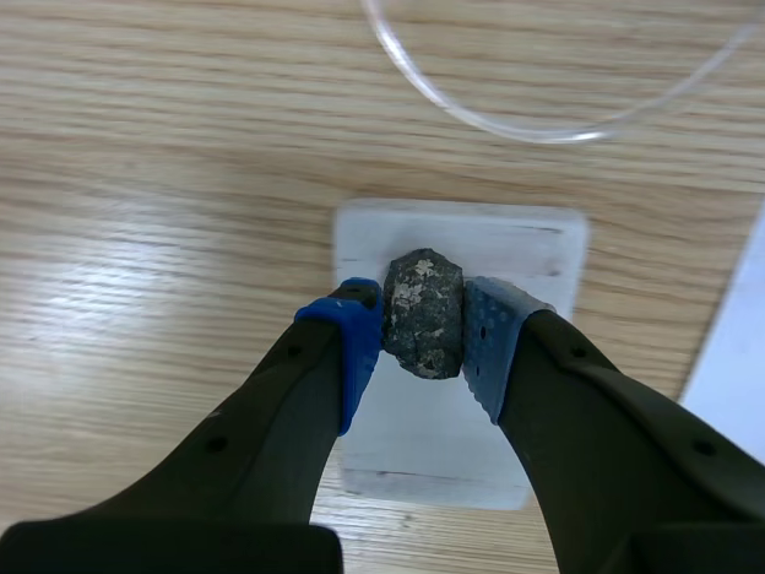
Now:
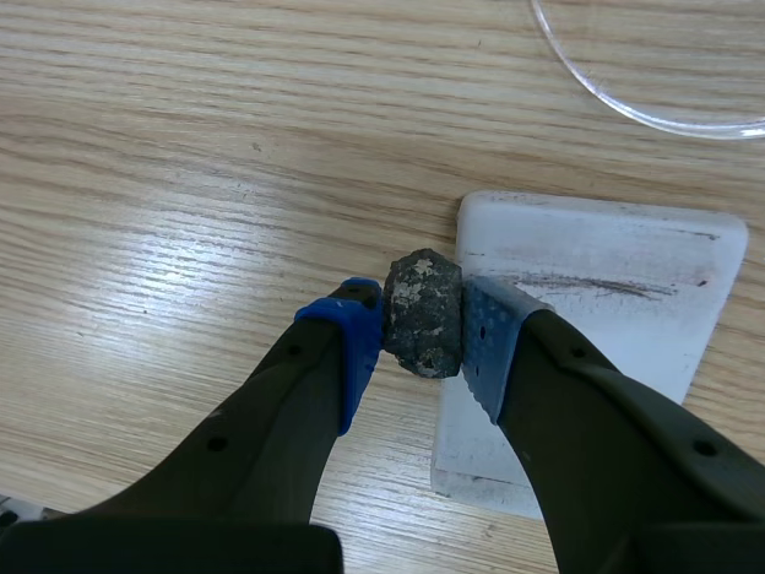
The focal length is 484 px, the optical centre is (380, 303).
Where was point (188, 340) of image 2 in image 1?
[84, 364]
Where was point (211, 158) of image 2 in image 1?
[85, 178]
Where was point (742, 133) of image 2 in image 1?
[576, 137]
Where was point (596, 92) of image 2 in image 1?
[447, 103]
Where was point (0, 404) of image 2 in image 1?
out of view
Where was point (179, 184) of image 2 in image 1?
[55, 206]
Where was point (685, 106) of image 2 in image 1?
[526, 113]
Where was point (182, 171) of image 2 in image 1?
[56, 192]
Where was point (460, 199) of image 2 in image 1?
[334, 207]
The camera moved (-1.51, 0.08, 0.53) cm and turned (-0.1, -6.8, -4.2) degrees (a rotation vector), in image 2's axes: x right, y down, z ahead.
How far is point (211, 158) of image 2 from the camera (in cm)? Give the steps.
Match in image 1: (85, 178)
Lens distortion: small
Corrected for the turn = (85, 178) rotated by (0.1, 6.8, 4.2) degrees = (168, 167)
Disparity in x = 168 - 211 = -43 px
Pixels from centre = 168 - 380 = -212 px
Depth = (focal length * move right - pixels from centre * move ahead) / disparity = (484 * (-1.51) - (-212) * 0.53) / (-43) = (-730.84 - (-112.36)) / (-43) = -618.48 / (-43) = 14.4 cm
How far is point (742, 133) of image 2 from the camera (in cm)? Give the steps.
Match in image 1: (576, 137)
Lens distortion: small
Corrected for the turn = (576, 137) rotated by (0.1, 6.8, 4.2) degrees = (659, 144)
Disparity in x = 659 - 742 = -83 px
Pixels from centre = 659 - 380 = 279 px
Depth = (focal length * move right - pixels from centre * move ahead) / disparity = (484 * (-1.51) - 279 * 0.53) / (-83) = (-730.84 - 147.87) / (-83) = -878.71 / (-83) = 10.6 cm
